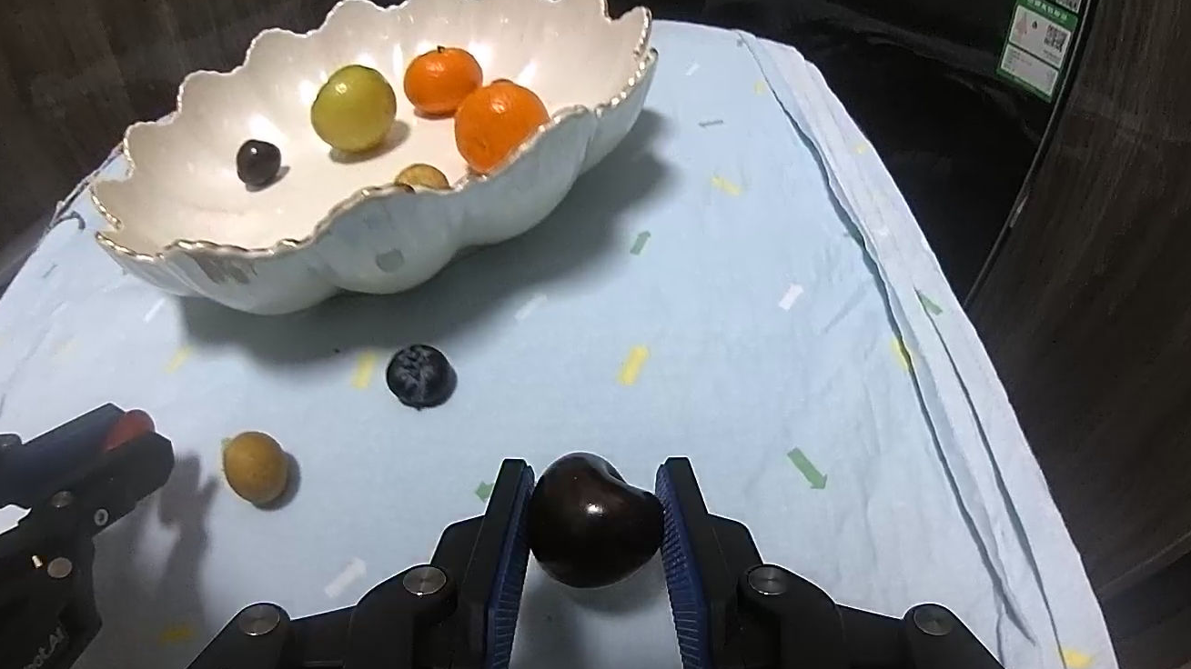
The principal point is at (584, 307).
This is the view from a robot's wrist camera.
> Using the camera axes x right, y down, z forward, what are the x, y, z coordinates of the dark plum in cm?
(0.0, 3.7, 10.3)
